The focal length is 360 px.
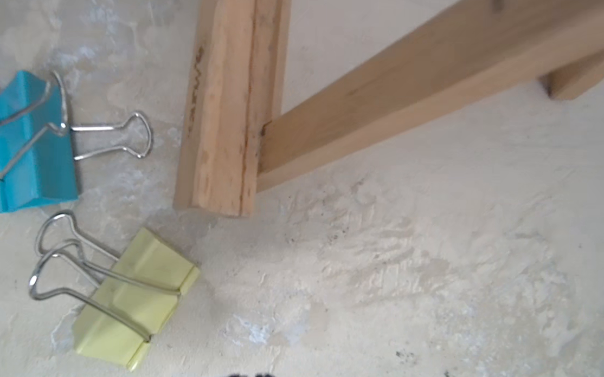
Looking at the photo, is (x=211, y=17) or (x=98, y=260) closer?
(x=211, y=17)

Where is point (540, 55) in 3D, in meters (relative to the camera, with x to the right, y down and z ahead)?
(0.046, -0.024, 0.080)

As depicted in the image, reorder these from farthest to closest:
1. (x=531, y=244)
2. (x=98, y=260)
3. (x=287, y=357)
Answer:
(x=531, y=244) > (x=287, y=357) > (x=98, y=260)

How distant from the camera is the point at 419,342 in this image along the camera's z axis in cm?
20.5

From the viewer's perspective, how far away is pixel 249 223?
0.185 metres

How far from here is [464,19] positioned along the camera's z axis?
0.287ft

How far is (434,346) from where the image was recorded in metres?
0.208

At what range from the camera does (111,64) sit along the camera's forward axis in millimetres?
173

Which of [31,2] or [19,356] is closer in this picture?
[19,356]

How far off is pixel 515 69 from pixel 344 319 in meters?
0.142

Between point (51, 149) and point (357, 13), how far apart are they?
0.583 ft

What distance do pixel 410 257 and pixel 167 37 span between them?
0.560 ft

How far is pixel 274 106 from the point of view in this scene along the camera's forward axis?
0.142m

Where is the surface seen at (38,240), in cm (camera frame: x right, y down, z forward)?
(-12.2, 2.2, 15.3)

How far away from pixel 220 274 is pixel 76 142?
9.3cm

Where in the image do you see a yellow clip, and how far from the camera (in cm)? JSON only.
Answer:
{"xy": [134, 301], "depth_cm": 15.8}

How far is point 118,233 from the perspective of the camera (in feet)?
0.541

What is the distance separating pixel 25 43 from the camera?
0.531 feet
